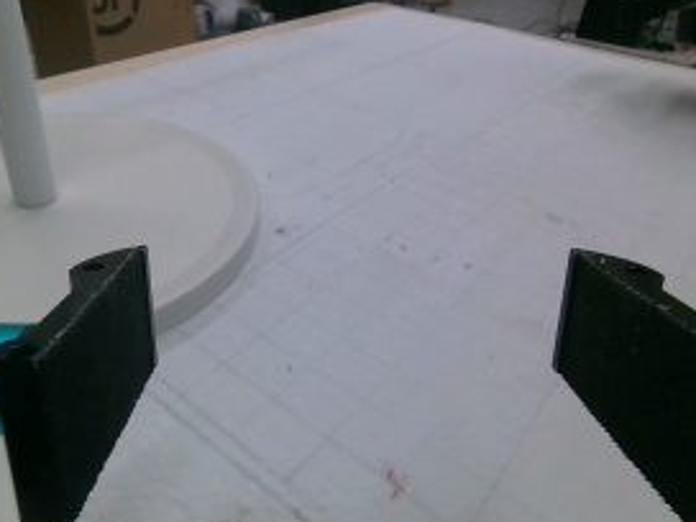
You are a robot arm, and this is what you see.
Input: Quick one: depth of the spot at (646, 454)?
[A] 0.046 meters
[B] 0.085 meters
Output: [B]
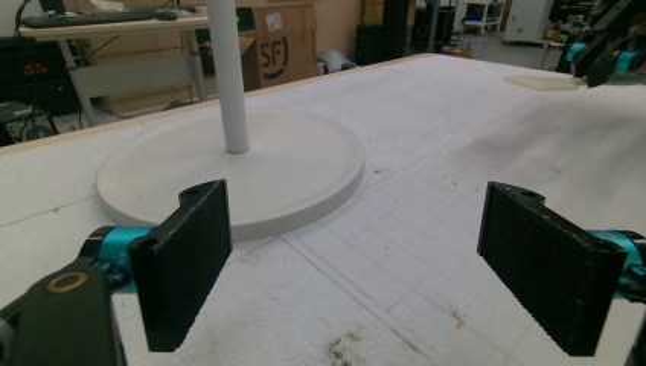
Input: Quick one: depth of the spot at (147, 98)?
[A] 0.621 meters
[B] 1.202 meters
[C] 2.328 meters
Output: [C]
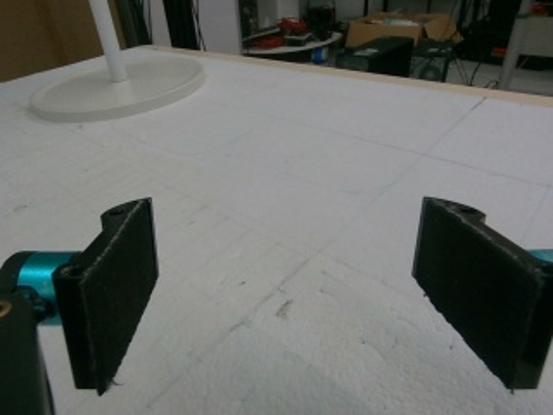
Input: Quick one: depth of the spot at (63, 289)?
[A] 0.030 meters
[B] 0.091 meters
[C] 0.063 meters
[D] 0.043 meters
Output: [C]
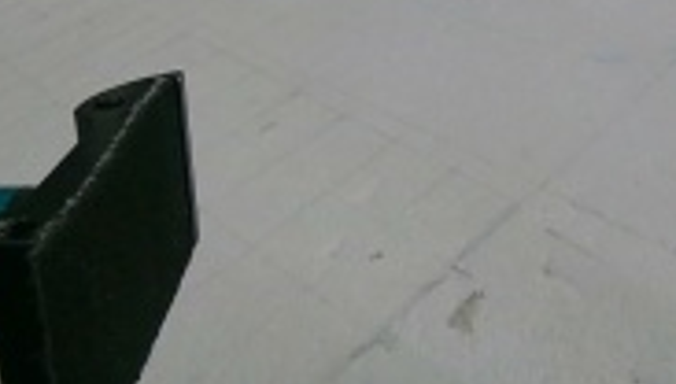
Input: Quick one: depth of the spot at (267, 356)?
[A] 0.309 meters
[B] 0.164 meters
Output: [B]
